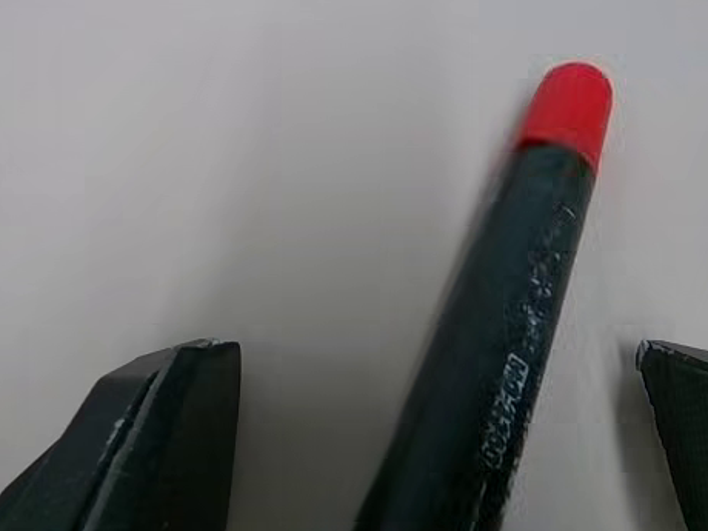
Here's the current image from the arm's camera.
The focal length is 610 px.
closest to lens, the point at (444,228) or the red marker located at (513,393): red marker located at (513,393)
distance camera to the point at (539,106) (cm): 11.2
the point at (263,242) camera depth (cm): 11.5
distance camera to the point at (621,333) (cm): 10.4
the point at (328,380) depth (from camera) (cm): 9.9
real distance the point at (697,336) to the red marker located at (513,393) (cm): 4.4
